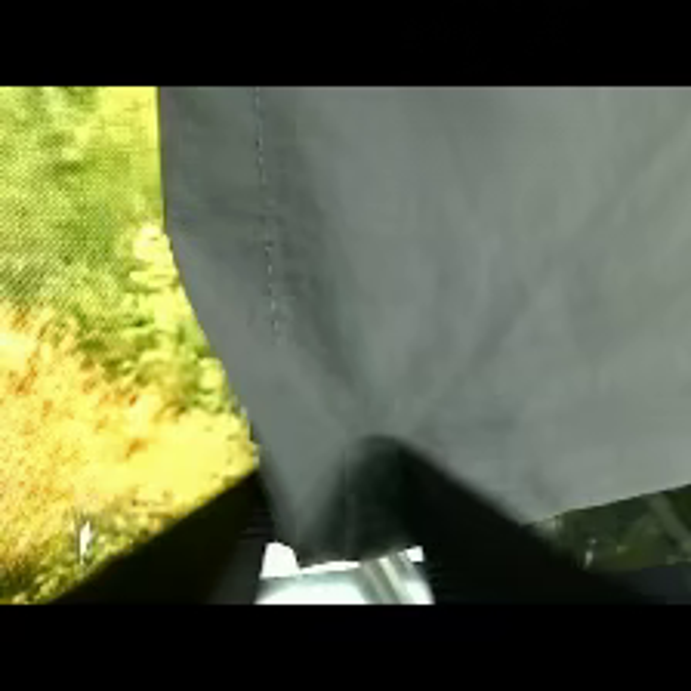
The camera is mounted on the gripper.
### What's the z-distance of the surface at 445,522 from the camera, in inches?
About 5.4 in

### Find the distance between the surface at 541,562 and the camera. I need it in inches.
About 4.7 in

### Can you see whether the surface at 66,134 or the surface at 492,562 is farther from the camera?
The surface at 66,134

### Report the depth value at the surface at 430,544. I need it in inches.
About 5.8 in

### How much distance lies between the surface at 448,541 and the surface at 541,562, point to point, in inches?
About 0.8 in

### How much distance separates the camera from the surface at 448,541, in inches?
About 5.4 in

